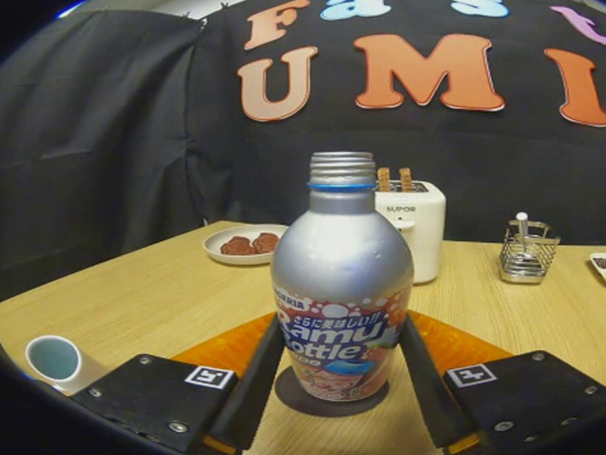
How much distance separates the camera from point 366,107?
576 millimetres

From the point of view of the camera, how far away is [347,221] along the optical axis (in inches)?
4.50

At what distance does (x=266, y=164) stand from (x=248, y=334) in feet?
2.283

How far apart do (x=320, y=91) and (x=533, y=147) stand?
0.524m

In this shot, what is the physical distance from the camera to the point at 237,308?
1.095 ft

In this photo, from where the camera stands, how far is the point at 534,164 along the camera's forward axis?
0.436 metres

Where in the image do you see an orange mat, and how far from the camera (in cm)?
(212, 353), 10.7 cm

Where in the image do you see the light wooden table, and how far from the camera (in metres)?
(164,302), 0.344 metres

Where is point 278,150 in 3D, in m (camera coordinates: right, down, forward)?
(-0.070, -0.239, 0.732)

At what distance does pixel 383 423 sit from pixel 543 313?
0.255 metres

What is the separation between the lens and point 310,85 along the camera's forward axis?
614mm

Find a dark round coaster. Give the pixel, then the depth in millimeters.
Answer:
(290, 401), 172 millimeters

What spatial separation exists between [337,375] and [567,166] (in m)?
0.662

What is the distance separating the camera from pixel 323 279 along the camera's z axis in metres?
0.108

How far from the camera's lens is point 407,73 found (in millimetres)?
495

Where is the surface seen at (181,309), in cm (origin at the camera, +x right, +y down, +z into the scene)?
(-16.2, 12.3, 33.0)

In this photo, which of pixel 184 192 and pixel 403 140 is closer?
pixel 403 140

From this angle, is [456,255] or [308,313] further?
[456,255]

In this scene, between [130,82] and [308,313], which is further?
[130,82]

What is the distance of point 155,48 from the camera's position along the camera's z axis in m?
0.600
